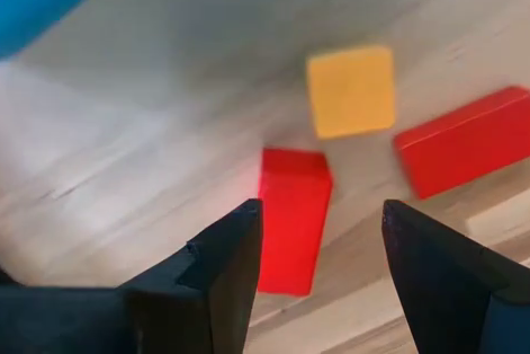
[request] I want to point straight at the orange cube at pixel x=352, y=90. In my camera view, up or down? Return JSON.
[reply] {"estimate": "up"}
[request] How far do I need to slide sideways to line up with the orange cube at pixel x=352, y=90? Measure in mm. Return JSON. Use signs: + is right.
[reply] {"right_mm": 10}
[request] What is the forward (approach-axis) distance from the jaw tips to the orange cube at pixel x=352, y=90? Measure in mm. Return JSON.
[reply] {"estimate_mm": 33}
